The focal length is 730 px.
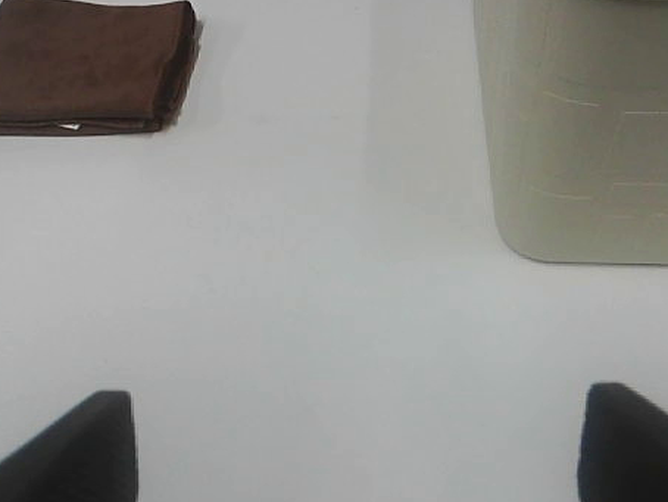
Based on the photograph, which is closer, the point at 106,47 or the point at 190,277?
the point at 190,277

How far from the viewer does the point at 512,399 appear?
395 mm

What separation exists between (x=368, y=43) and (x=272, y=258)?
0.241 meters

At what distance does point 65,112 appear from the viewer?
54.0 cm

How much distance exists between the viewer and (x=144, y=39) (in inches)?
23.20

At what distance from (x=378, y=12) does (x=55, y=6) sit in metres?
0.272

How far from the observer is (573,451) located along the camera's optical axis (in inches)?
14.72

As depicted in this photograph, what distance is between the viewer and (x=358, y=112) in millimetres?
556

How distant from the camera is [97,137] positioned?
549mm

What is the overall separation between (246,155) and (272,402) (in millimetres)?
202

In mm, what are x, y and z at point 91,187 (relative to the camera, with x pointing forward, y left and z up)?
(515, 167, 44)

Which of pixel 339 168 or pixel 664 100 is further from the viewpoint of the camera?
pixel 339 168

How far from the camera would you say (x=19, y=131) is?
551mm

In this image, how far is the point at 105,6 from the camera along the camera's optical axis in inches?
24.55

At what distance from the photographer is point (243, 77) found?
0.590m

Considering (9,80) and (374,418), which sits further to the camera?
(9,80)

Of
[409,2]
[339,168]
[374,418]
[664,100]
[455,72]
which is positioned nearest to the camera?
[664,100]

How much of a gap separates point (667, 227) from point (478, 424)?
0.517ft

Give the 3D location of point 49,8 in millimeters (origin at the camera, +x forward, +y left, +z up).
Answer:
(624, 236, 202)

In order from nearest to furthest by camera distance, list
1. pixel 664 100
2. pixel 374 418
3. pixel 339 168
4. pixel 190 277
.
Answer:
pixel 664 100 < pixel 374 418 < pixel 190 277 < pixel 339 168

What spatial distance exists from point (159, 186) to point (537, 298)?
26.4 cm

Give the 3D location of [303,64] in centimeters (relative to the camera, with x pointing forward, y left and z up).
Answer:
(59.9, 2.4, 15.2)

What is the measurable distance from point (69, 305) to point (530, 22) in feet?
1.004
